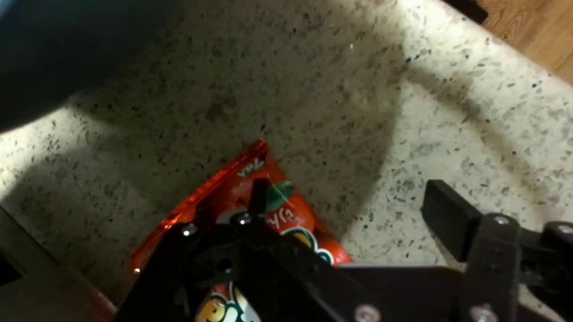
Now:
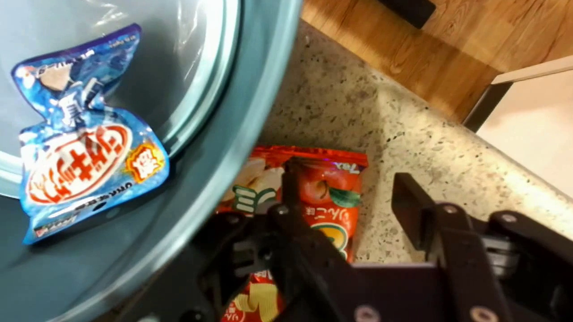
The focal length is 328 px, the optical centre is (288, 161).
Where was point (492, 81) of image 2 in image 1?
hidden
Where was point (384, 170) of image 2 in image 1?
[401, 100]
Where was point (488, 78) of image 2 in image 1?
hidden
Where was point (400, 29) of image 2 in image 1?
hidden
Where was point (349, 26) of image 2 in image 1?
hidden
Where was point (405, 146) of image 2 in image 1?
[431, 70]
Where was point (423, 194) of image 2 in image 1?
on the gripper
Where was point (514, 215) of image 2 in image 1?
on the gripper
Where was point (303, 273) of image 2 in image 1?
on the gripper
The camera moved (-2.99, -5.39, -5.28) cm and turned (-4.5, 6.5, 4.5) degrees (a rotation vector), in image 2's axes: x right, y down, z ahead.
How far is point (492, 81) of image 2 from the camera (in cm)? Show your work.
Same point in image 1: hidden, so can't triangulate
Estimated depth ≈ 103.7 cm
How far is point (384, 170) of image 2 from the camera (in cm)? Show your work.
Same point in image 1: (401, 100)
Lens distortion: small
Corrected for the turn = (401, 100) rotated by (4.5, -6.5, -4.5) degrees = (356, 68)
Parallax in y = 68 − 170 = -102 px
Pixels from centre = 68 − 161 = -93 px
Depth = (focal length × move down − pixels from centre × move ahead) ÷ parallax = (328 × (-5.39) − (-93) × (-5.28)) ÷ (-102) = (-1767.92 − 491.04) ÷ (-102) = -2258.96 ÷ (-102) = 22.1 cm
